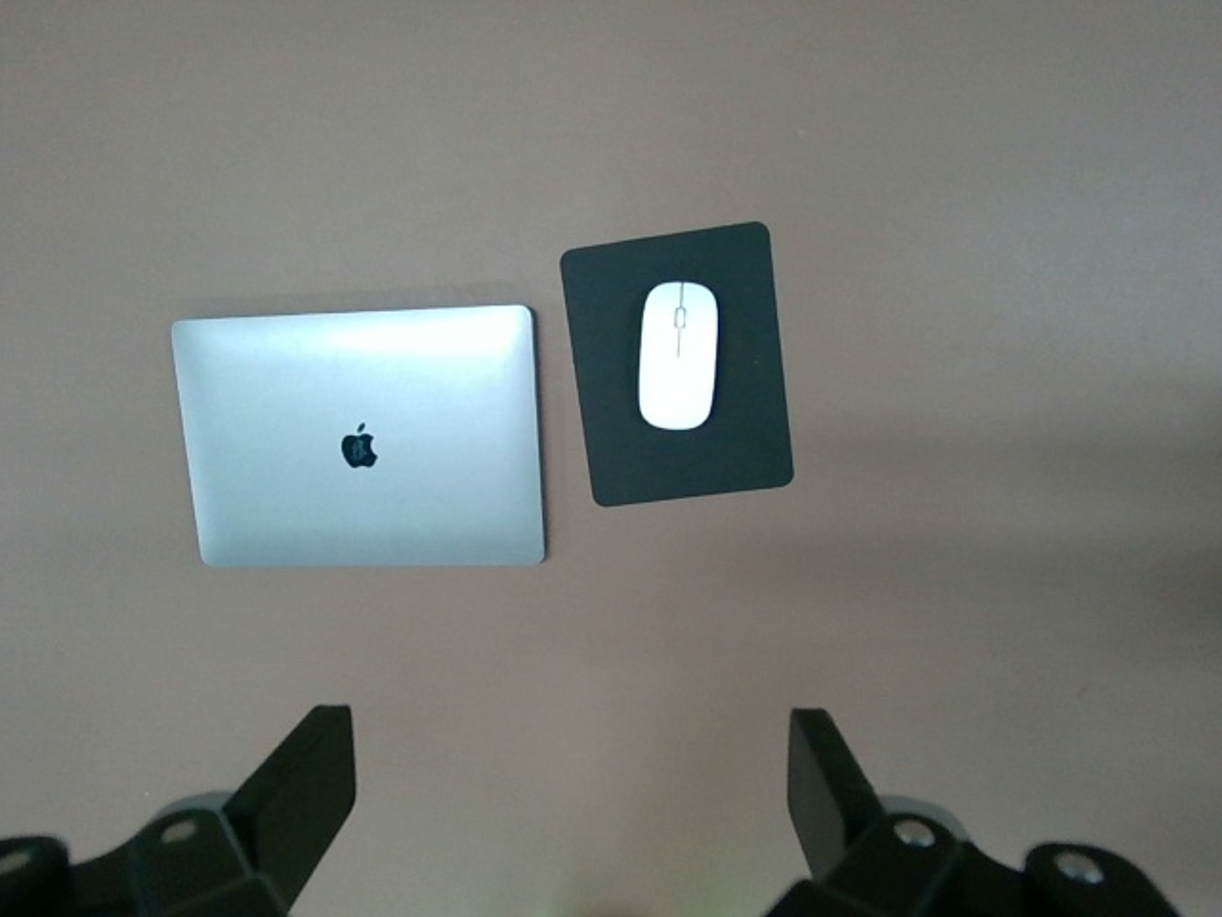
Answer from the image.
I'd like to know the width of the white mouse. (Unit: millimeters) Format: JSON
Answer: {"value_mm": 57}
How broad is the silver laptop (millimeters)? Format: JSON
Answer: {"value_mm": 208}
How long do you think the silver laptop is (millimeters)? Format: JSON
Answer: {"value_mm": 304}
